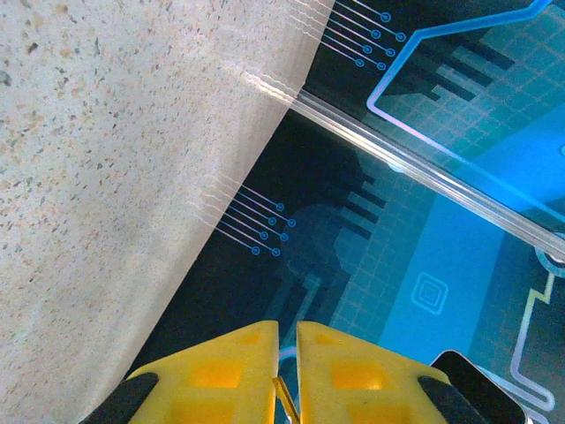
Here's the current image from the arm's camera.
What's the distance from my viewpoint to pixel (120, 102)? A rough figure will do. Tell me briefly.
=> That's 15 cm.
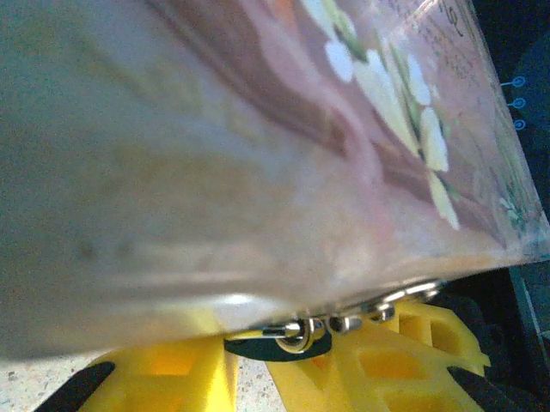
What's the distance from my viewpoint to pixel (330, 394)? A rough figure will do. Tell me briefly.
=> That's 8 cm.
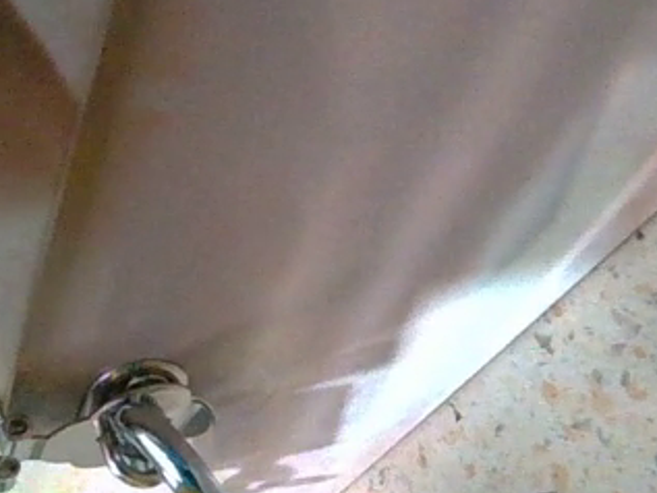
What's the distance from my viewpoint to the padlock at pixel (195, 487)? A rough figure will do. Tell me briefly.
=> That's 8 cm.
